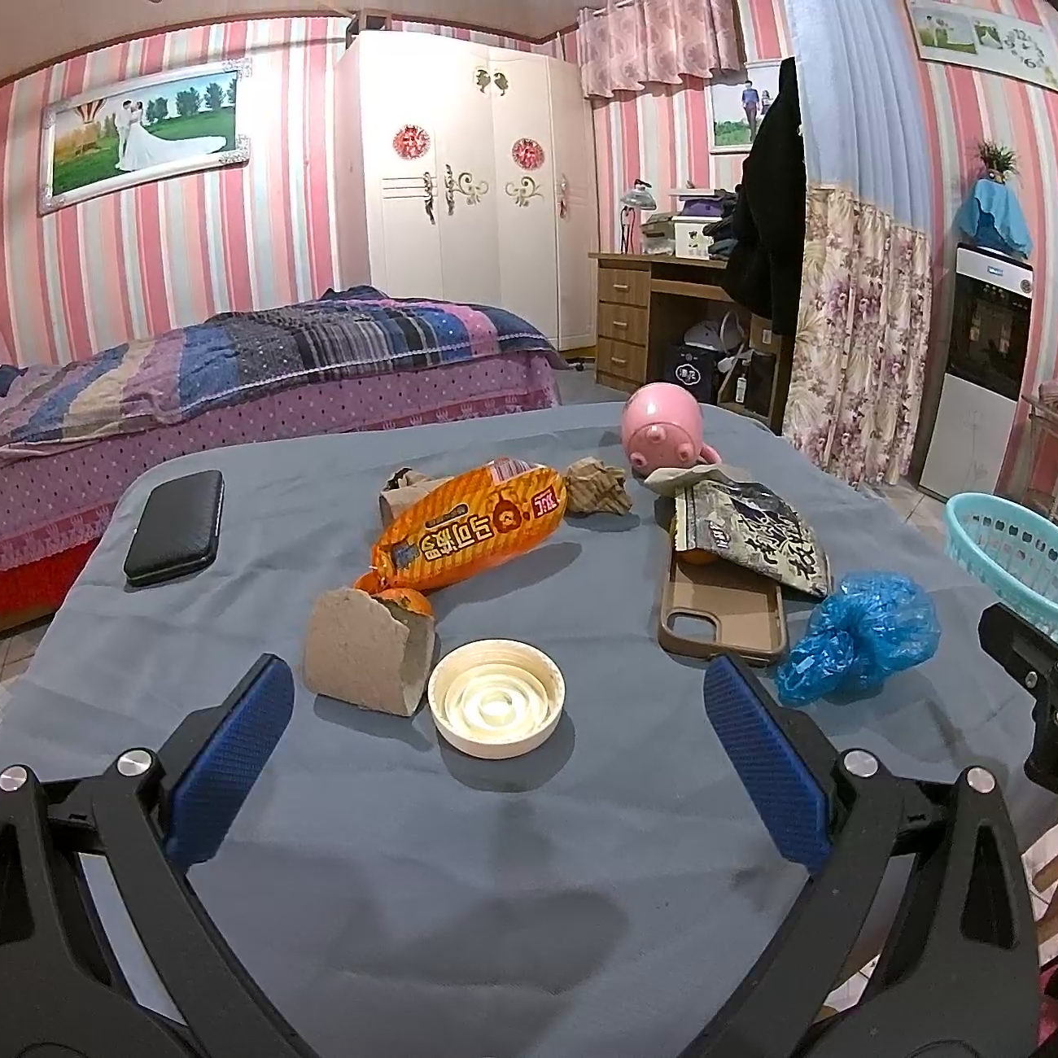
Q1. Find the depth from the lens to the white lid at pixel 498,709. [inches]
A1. It's about 9 in away.

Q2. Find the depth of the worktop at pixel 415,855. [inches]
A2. It's about 6 in away.

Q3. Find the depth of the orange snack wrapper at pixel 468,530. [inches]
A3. It's about 13 in away.

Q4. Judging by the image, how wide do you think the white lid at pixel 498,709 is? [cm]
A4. 6 cm or so.

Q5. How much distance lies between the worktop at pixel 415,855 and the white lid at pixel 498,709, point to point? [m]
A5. My estimate is 0.08 m.

